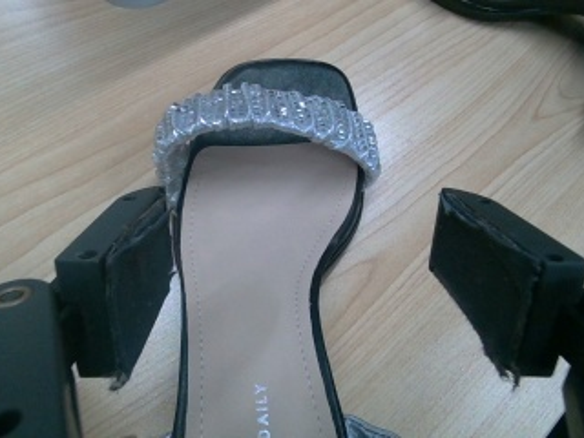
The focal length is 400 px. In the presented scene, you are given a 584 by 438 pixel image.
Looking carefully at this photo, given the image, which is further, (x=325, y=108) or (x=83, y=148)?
(x=83, y=148)

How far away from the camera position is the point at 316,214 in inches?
6.93

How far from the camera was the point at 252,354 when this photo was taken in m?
0.129

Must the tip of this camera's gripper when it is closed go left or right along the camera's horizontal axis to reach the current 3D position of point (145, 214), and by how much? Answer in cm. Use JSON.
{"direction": "left", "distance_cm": 3.2}

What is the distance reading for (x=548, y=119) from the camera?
23.9 centimetres

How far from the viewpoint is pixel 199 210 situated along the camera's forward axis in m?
0.168

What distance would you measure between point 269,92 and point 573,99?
7.97 inches

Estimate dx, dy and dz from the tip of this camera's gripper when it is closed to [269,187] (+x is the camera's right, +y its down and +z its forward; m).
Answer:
(-0.011, -0.010, 0.072)

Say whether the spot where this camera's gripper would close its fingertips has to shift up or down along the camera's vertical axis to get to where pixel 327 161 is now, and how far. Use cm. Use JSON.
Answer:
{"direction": "up", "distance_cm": 2.3}

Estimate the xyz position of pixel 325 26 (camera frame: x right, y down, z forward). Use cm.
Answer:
(2.1, -12.0, 24.7)

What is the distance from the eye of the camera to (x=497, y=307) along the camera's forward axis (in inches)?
3.25

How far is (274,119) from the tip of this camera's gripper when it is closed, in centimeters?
5.9

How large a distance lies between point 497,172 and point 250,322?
0.161 metres

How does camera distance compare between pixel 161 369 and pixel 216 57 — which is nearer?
pixel 161 369

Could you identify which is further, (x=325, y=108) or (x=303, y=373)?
(x=325, y=108)

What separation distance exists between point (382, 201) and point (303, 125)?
0.065 metres

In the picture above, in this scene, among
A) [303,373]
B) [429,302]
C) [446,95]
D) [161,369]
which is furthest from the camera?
[446,95]

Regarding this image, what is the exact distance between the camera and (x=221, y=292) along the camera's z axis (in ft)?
0.475

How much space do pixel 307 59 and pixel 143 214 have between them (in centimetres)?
18.1

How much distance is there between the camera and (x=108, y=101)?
0.204 m

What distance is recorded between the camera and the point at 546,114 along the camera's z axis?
241mm

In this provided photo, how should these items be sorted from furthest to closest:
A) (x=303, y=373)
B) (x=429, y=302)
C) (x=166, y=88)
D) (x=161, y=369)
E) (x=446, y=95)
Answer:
(x=446, y=95) → (x=166, y=88) → (x=429, y=302) → (x=161, y=369) → (x=303, y=373)

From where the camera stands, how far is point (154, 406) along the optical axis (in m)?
0.151

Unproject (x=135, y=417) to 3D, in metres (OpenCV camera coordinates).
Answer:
(-0.060, 0.076, 0.149)

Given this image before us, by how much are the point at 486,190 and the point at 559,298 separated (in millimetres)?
152

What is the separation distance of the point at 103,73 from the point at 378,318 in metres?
0.190

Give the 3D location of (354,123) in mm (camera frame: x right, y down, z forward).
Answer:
(28, -43, 179)
